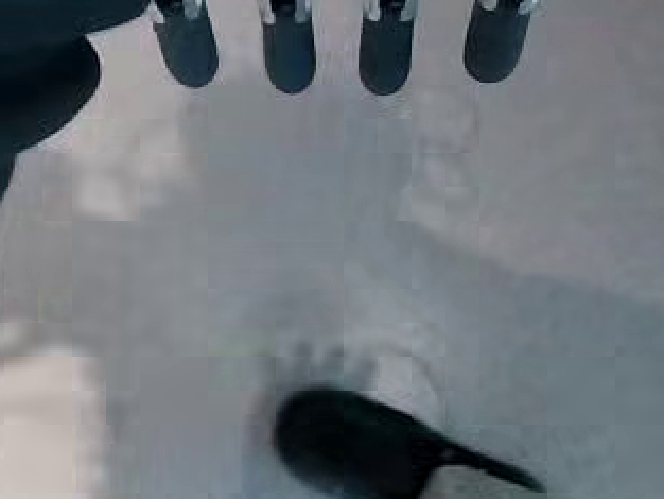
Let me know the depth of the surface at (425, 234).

0.519 m

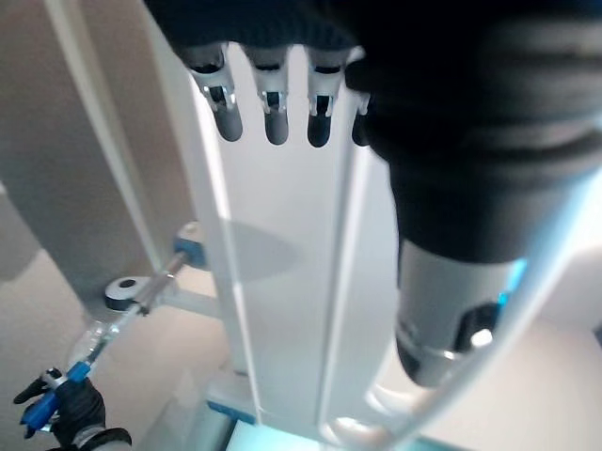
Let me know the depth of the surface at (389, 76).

0.054 m

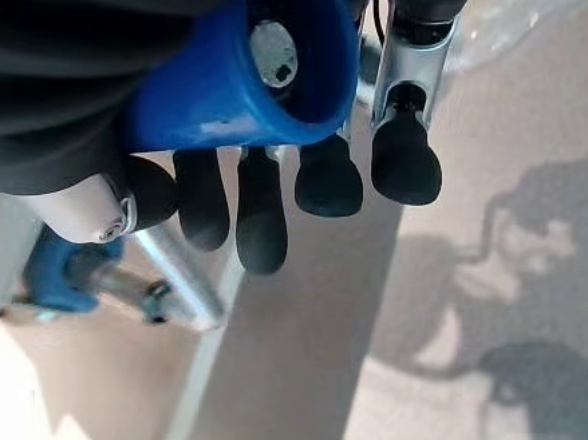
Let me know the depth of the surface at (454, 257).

0.526 m

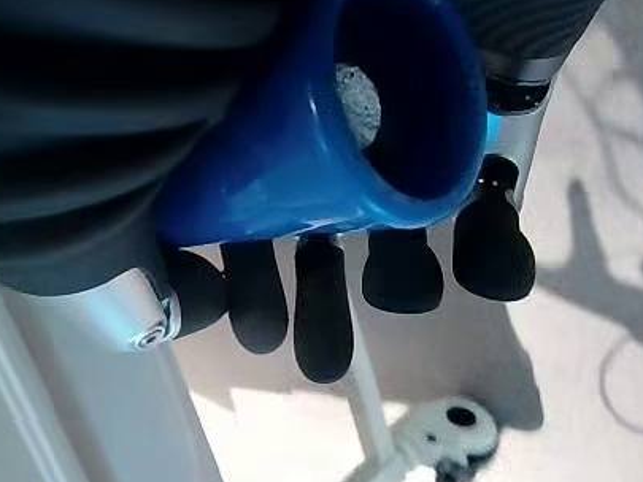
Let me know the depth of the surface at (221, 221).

0.088 m

